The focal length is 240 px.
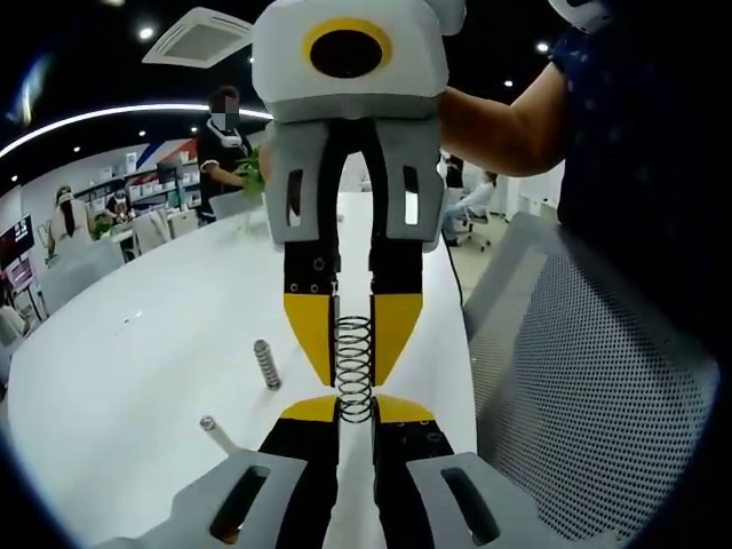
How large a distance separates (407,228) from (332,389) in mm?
184

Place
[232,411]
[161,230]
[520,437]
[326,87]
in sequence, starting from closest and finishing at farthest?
[326,87]
[520,437]
[232,411]
[161,230]

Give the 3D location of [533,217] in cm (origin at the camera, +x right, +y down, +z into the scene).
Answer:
(21.4, -8.2, 24.4)

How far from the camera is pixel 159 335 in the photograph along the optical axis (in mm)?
278

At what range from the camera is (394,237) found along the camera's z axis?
3.91 inches

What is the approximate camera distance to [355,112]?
0.09m

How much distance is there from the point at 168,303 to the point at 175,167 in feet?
11.61

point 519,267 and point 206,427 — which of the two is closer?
point 206,427

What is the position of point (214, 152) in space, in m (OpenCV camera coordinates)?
(-0.837, -0.727, 1.016)

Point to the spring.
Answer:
(355,353)

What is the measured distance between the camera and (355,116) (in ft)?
0.31

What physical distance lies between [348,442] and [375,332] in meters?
0.13

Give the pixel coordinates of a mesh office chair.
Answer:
(583, 390)

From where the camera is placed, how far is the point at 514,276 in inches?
10.59

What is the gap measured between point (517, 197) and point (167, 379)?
16.419 ft

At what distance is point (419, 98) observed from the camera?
7.8 cm

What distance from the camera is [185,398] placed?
188mm

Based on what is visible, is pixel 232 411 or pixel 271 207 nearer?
pixel 271 207

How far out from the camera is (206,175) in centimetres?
106.4
